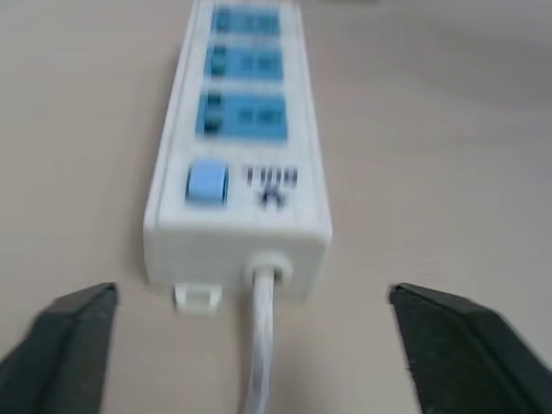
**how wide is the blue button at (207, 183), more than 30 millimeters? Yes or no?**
no

